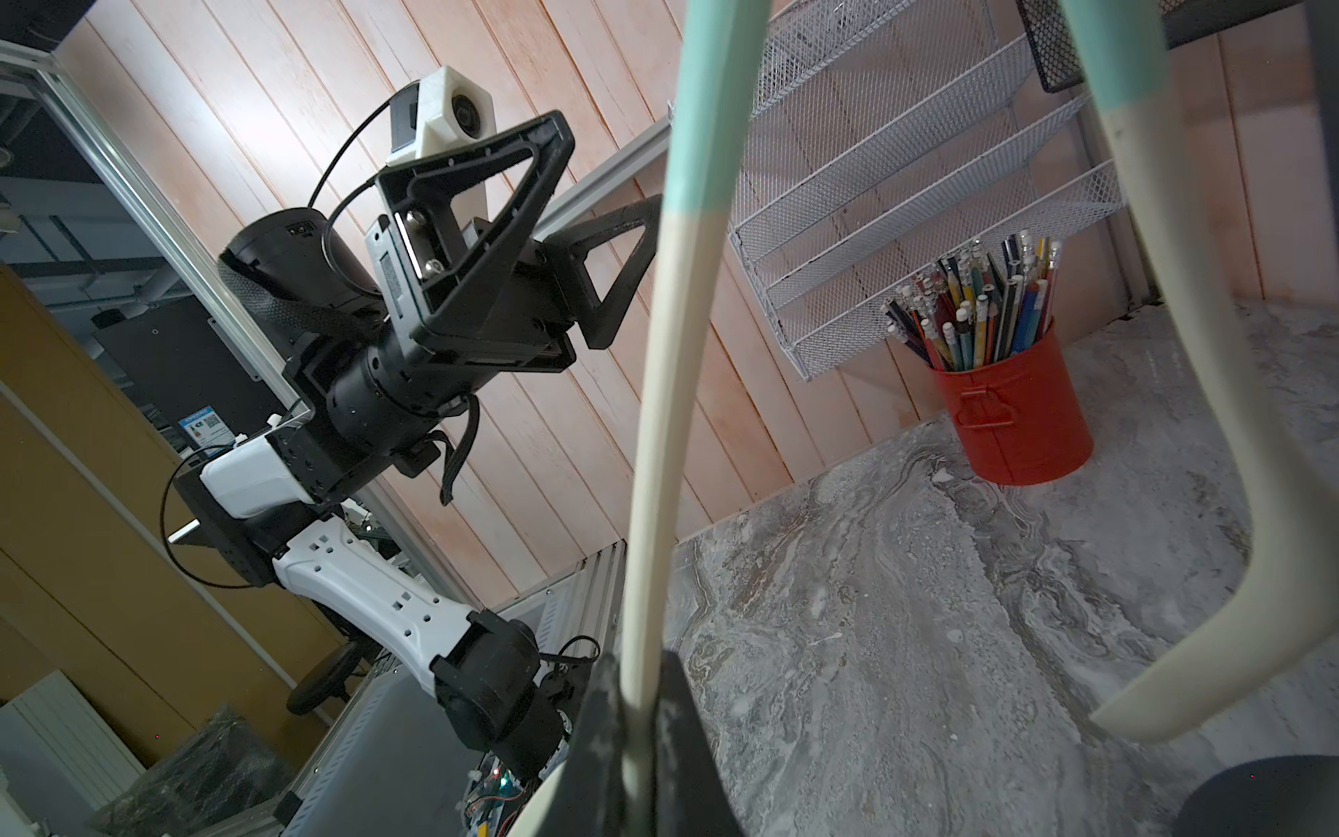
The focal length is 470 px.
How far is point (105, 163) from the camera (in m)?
0.588
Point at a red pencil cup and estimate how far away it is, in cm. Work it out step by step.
Pixel: (1011, 402)
Edge pixels: (997, 362), (1041, 482)
Span in the image = sqrt((1041 - 997)^2 + (482 - 362)^2) = 128 px
True span ≈ 11.1 cm
Depth = focal length * true span / span in the image = 470 * 11.1 / 128 = 40.8 cm
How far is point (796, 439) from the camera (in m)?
0.657
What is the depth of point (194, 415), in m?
0.725
